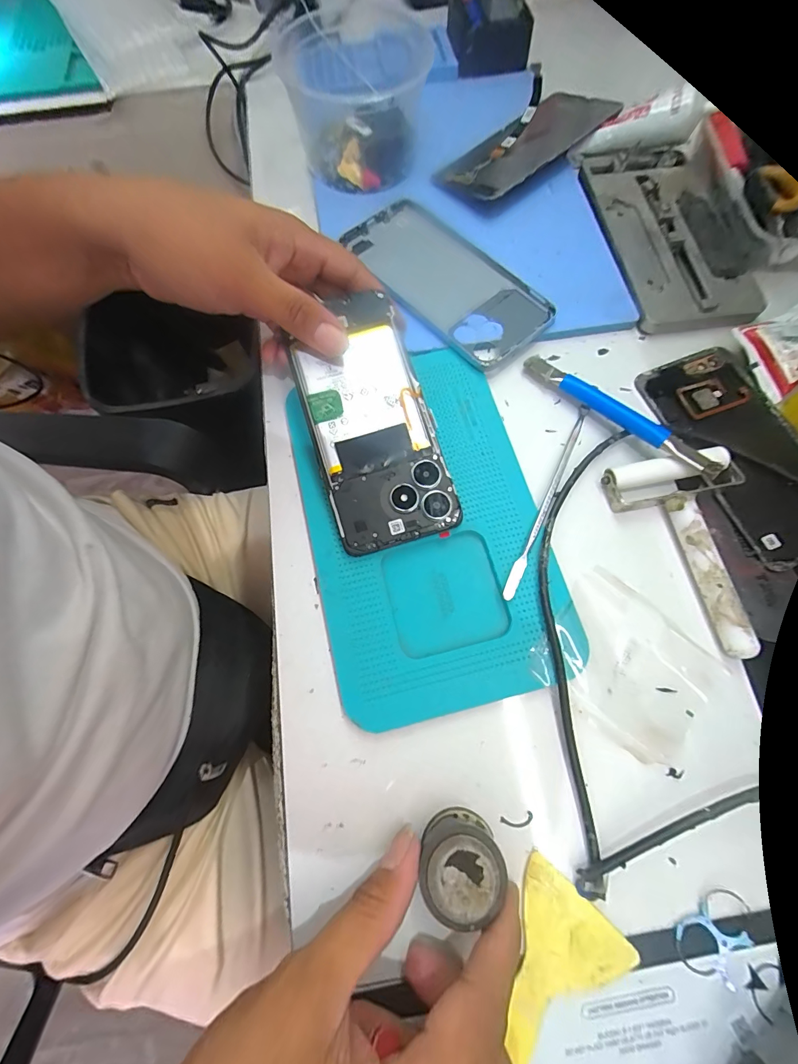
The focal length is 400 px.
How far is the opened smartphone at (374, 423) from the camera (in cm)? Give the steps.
Opposite edges: (332, 297), (404, 543)
Physical size across the line of sight ≈ 15.8 cm
Apparent size = √((404 - 332)² + (543 - 297)²) = 256 px
Distance from the camera = focal length × physical size / apparent size = 400 × 15.8 / 256 = 24.7 cm
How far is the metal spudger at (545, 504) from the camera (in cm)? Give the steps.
Opposite edges: (585, 408), (505, 600)
Physical size across the line of sight ≈ 12.7 cm
Apparent size = √((585 - 505)² + (600 - 408)²) = 208 px
Distance from the camera = focal length × physical size / apparent size = 400 × 12.7 / 208 = 24.4 cm
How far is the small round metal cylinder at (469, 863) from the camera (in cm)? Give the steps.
Opposite edges: (462, 808), (462, 933)
Physical size across the line of sight ≈ 5.8 cm
Apparent size = 933 - 808 = 125 px
Distance from the camera = focal length × physical size / apparent size = 400 × 5.8 / 125 = 18.6 cm
